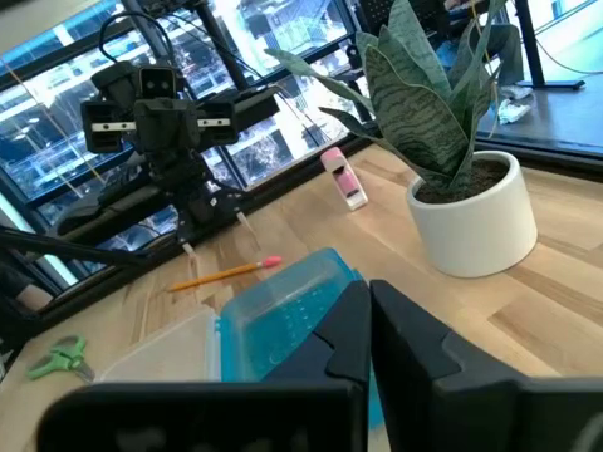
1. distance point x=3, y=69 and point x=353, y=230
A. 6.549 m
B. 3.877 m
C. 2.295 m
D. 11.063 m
B
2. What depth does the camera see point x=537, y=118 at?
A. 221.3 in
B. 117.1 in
B
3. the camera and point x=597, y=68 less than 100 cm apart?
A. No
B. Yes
A
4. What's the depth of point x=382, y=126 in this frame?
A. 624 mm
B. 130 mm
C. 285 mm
C
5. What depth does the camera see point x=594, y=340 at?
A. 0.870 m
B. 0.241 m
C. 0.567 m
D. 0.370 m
B
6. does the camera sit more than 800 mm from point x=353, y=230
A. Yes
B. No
B
